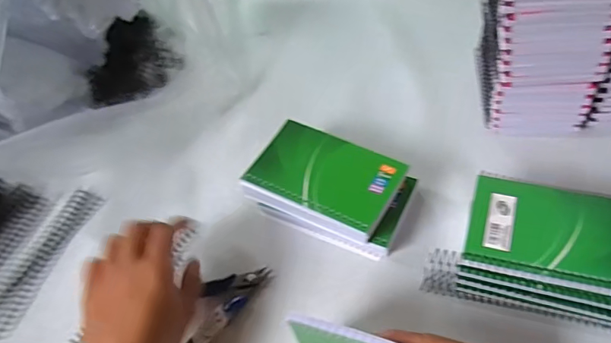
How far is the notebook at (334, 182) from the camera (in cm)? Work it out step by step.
Edge pixels: (261, 152), (388, 209)
Actual span ≈ 12.4 cm
Span in the image = sqrt((388 - 261)^2 + (209 - 152)^2) = 139 px
Focal length ≈ 470 px
Distance from the camera = focal length * actual span / span in the image = 470 * 12.4 / 139 = 41.9 cm
